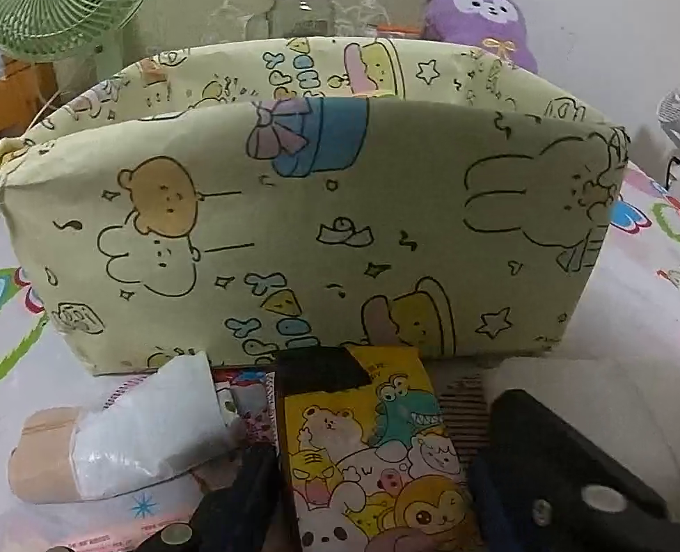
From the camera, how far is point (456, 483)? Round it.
10 centimeters.
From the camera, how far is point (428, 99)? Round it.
23 centimeters.
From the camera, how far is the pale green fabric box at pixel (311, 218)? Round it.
11 centimeters.
